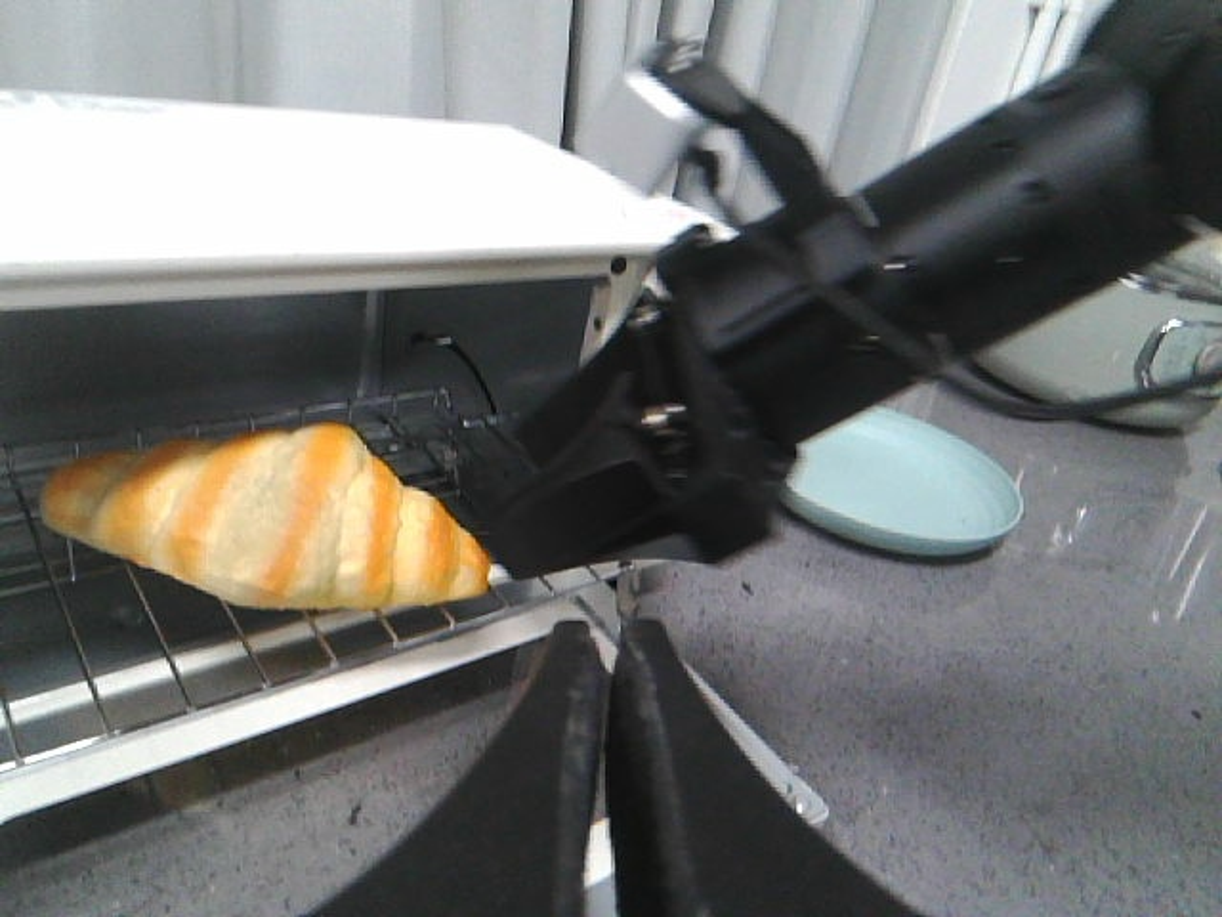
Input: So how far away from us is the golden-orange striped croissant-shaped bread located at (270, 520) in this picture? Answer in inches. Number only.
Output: 12
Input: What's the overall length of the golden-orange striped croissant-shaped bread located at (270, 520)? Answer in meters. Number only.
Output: 0.14
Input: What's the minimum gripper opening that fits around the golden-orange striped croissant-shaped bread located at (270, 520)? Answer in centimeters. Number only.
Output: 6
